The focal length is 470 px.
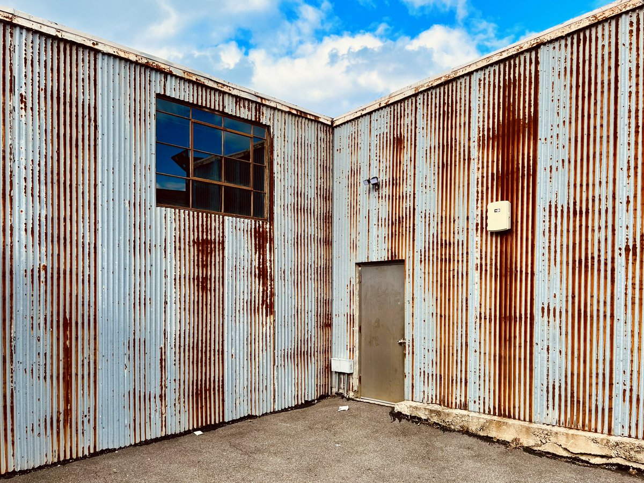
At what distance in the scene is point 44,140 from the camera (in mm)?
6000

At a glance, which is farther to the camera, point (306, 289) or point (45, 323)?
point (306, 289)

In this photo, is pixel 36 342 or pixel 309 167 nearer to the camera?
pixel 36 342

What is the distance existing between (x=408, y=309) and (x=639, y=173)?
12.8 ft

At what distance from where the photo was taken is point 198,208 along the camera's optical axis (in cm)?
748

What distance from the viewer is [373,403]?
851 cm

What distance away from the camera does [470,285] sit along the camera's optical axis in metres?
7.25

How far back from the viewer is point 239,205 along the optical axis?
316 inches

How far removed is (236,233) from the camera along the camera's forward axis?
789cm

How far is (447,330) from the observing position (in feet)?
24.5

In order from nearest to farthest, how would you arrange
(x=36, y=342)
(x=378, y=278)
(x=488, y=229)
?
(x=36, y=342) < (x=488, y=229) < (x=378, y=278)

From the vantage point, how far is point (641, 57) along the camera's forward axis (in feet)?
18.9

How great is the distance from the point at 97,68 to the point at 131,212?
2000mm

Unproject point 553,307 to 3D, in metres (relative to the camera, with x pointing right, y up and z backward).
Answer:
(3.12, -0.89, -6.34)

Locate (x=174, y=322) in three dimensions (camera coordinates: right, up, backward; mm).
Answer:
(-2226, -1220, -7086)

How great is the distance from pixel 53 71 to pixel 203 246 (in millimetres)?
3101

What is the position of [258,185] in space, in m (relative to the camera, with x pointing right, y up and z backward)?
(-1.12, 1.00, -8.33)

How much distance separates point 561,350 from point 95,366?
6195mm

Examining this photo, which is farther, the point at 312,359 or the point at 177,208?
the point at 312,359

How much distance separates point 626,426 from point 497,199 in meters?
3.33

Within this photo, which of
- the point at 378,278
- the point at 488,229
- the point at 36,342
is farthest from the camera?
the point at 378,278

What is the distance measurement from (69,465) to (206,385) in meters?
2.09

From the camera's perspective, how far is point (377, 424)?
24.4 ft
